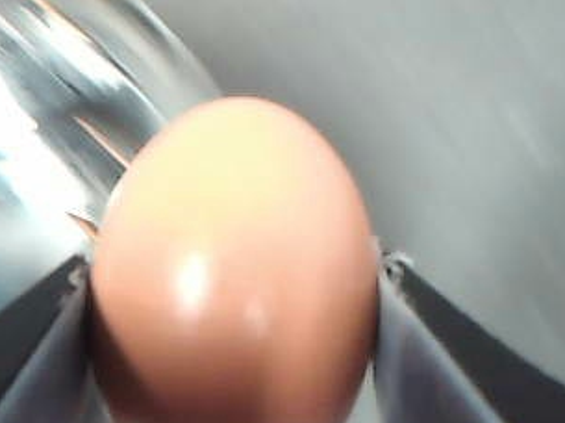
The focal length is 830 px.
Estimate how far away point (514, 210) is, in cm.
36.5
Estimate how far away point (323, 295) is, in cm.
10.5
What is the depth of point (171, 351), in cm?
10.2
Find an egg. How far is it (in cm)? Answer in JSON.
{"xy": [234, 256], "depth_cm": 10.3}
